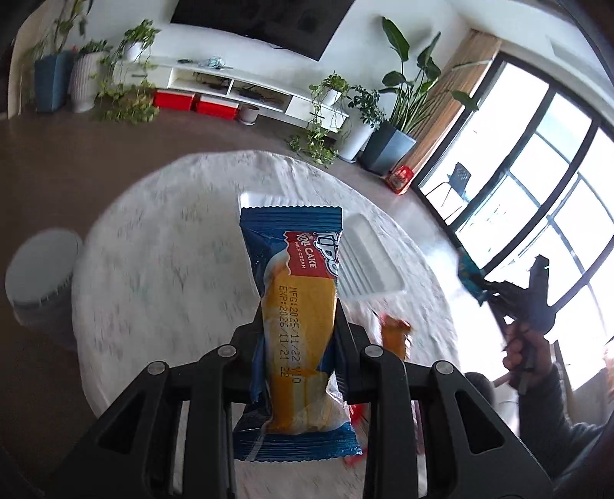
At which pixel can you see the white TV shelf, and how far away, in centimetres?
(238, 86), 163.1 centimeters
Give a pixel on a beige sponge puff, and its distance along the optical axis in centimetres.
not in frame
What distance is there between the spot at pixel (129, 270) and the orange snack @ (395, 338), in centimetres?
35.9 centimeters
Taking depth into account, what's the distance between the spot at pixel (443, 172) and the spot at pixel (390, 298), in centimetres?
277.0 centimeters
Where in the image do you see the white ribbed tray, and how far from the camera (in centimetres)?
(365, 265), 44.7 centimeters
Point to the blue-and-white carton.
not in this picture
Which would the camera see as farther away: the spot at pixel (485, 359) or the spot at pixel (494, 227)?
the spot at pixel (494, 227)
